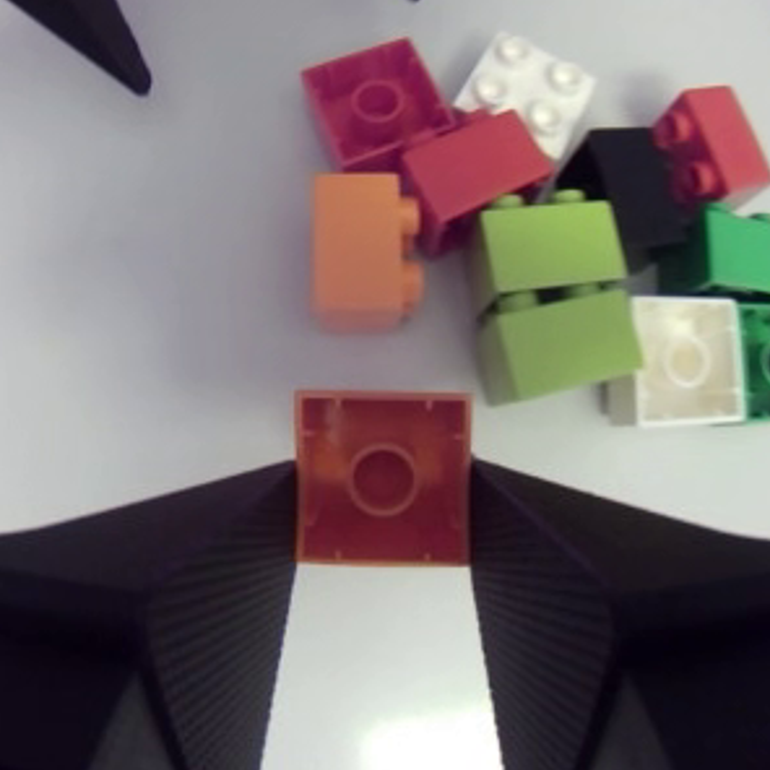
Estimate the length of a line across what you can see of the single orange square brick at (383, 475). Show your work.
Real span ≈ 3.0 cm
Edge pixels: (383, 394), (383, 563)
Span in pixels = 563 - 394 = 169 px
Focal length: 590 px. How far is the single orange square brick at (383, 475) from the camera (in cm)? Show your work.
Depth = focal length × real span / span in pixels = 590 × 3.0 / 169 = 10.5 cm
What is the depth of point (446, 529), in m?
0.099
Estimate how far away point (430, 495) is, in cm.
10.1
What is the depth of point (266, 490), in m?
0.081
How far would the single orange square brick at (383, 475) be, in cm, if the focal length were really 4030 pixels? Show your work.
Depth = focal length × real span / span in pixels = 4030 × 3.0 / 169 = 71.5 cm
